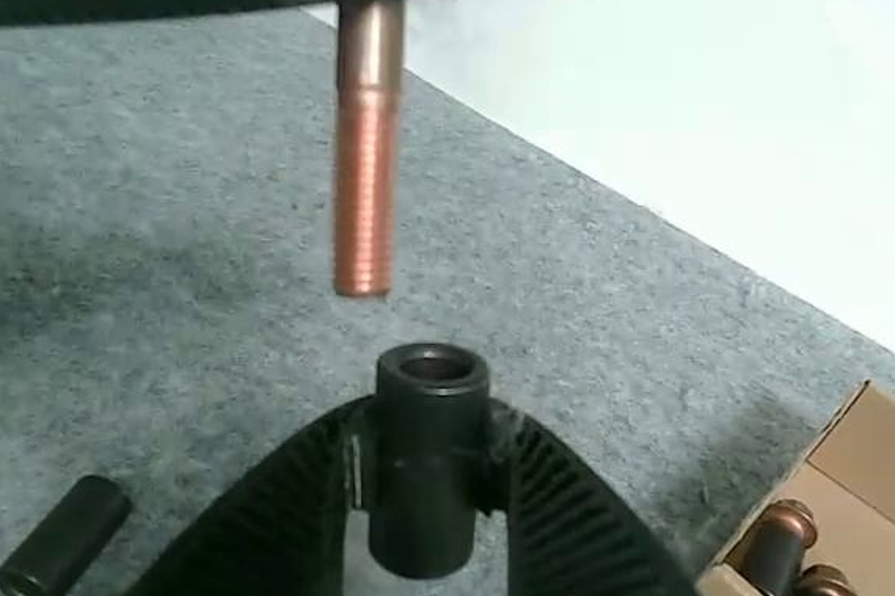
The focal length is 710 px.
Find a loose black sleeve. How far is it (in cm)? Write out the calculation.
Position in the image: (62, 538)
Endpoints: (41, 522), (90, 566)
Apparent size = √((90 - 41)² + (566 - 522)²) = 66 px
Actual size ≈ 1.8 cm
Depth = focal length × actual size / apparent size = 710 × 1.8 / 66 = 19.4 cm
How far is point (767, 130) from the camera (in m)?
0.430
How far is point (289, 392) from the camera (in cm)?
26.9
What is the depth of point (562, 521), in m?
0.096
